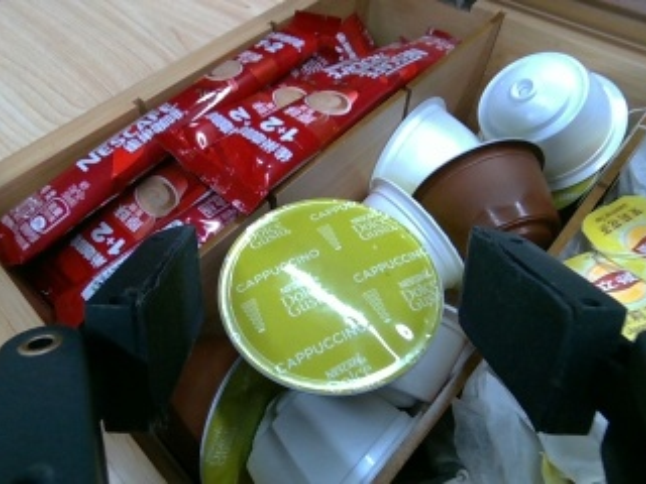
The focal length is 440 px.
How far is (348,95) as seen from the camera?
0.151 metres

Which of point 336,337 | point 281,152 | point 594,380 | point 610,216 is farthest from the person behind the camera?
point 610,216

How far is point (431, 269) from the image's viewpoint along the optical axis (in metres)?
0.107

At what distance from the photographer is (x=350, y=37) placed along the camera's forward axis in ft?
0.700

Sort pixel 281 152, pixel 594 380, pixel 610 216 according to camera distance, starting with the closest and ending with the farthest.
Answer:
pixel 594 380 < pixel 281 152 < pixel 610 216

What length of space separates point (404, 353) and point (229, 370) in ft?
0.163

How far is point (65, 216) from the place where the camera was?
0.128 m

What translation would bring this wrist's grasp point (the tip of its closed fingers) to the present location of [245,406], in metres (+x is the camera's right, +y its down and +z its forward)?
(-0.023, 0.039, 0.007)

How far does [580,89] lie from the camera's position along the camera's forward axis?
0.153 m

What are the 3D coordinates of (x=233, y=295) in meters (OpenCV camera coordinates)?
(-0.021, 0.013, 0.102)

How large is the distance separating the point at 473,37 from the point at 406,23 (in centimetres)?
4.9

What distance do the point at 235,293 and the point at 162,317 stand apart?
3.1 centimetres

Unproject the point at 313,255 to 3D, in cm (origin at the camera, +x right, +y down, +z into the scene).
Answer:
(-0.2, 0.3, 10.8)

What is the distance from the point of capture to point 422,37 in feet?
0.667

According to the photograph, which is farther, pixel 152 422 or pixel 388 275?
pixel 388 275

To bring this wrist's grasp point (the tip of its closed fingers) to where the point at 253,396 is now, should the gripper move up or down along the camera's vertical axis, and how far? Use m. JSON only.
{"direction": "down", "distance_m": 0.037}

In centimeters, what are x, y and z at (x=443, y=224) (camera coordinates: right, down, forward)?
(4.1, -0.6, 15.2)

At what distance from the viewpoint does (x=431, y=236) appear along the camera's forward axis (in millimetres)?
145

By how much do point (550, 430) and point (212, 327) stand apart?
0.085m

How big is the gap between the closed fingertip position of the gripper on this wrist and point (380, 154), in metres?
0.073

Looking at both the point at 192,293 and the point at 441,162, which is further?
the point at 441,162

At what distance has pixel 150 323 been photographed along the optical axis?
6.7cm

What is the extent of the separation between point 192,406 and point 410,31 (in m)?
0.196

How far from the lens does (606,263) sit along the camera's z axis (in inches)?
5.55

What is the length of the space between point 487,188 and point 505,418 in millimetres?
73

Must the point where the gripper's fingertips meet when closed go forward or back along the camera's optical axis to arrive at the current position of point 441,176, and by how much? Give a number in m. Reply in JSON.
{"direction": "forward", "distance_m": 0.038}

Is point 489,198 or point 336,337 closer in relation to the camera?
point 336,337
